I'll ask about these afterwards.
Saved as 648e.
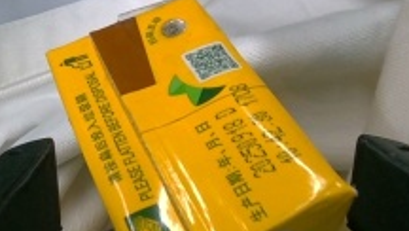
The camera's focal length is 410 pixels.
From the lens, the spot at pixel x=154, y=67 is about 0.090 m away.
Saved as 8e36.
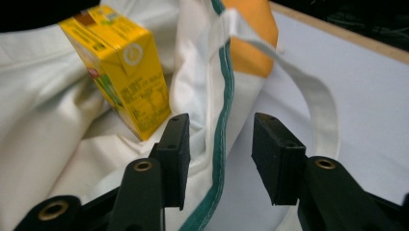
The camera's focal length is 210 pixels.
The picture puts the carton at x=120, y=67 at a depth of 0.139 m.
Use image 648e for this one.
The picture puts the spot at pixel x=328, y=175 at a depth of 0.072 m.
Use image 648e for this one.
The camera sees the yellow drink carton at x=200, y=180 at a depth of 0.072 m.
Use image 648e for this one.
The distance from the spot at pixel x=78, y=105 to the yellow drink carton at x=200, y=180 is 0.032 m.
